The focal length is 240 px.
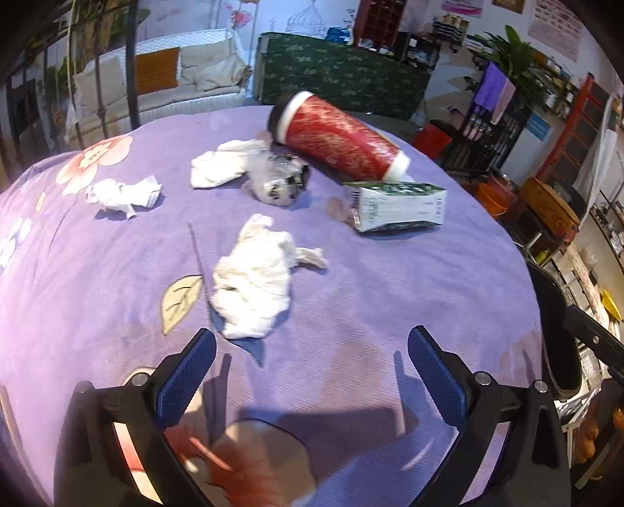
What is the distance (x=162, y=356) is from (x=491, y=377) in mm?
177

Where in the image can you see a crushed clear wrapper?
(279,179)

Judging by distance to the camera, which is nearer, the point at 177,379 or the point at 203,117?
the point at 177,379

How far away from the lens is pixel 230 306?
0.483ft

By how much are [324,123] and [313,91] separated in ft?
7.080

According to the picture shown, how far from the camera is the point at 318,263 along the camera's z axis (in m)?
0.187

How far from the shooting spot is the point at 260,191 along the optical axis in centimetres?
23.1

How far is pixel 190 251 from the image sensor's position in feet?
0.607

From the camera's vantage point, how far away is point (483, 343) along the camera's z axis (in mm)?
159

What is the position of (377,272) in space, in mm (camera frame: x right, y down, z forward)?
(56, 9, 202)

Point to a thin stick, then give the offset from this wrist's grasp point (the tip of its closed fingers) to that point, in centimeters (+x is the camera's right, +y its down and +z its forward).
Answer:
[197, 254], offset (-9.6, -4.1, 5.4)

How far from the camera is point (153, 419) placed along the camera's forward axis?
45mm

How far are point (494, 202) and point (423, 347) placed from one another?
1.835 m

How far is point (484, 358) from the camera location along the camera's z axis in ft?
0.489

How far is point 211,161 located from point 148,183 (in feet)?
0.259

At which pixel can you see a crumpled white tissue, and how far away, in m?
(256, 283), 0.153 m

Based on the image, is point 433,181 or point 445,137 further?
point 445,137

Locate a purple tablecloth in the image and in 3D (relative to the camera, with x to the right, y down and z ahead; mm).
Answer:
(390, 296), at (63, 29, 186)

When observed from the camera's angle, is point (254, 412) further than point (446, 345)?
No

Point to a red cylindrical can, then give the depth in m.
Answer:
[339, 139], 0.259 m

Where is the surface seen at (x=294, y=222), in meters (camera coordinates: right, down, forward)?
(-0.018, -0.037, 0.228)

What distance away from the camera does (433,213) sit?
0.821 ft
